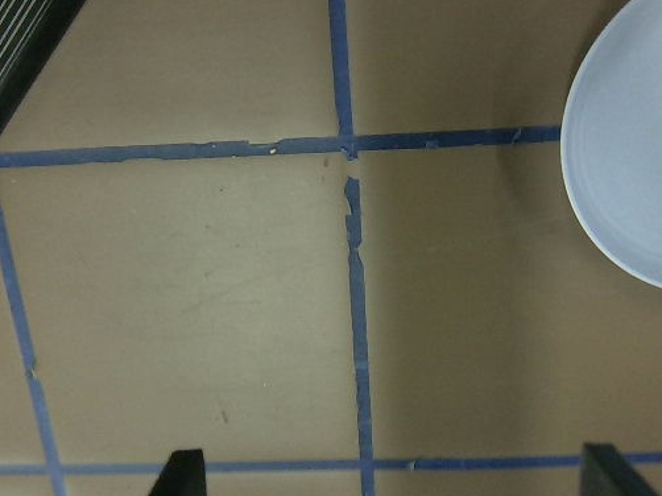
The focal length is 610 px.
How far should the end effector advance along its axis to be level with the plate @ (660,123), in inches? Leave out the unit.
8.9
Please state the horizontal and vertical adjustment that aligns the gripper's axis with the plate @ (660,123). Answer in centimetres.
right by 18.0, then up by 10.4
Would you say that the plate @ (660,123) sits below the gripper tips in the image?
no
